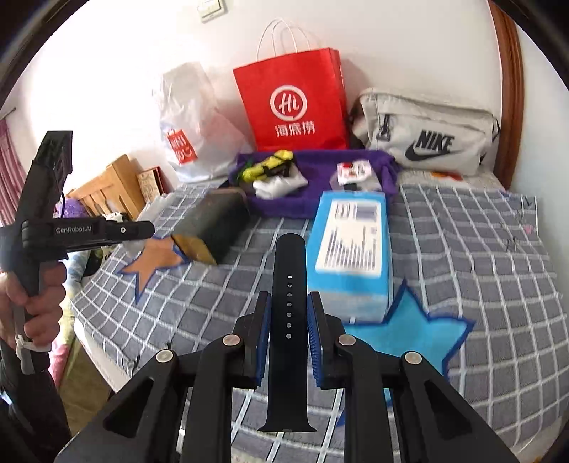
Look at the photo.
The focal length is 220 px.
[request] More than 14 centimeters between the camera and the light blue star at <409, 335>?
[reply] yes
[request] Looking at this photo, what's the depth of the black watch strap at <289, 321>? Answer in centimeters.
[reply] Somewhere near 11.2 centimeters.
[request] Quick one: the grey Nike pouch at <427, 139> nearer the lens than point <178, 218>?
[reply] yes
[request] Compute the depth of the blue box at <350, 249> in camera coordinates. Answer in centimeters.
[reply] Maybe 21.5 centimeters.
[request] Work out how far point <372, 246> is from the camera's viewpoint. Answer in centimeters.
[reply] Roughly 21.3 centimeters from the viewpoint.
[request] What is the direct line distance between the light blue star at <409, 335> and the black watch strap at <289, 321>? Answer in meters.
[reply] That's roughly 0.153 meters.
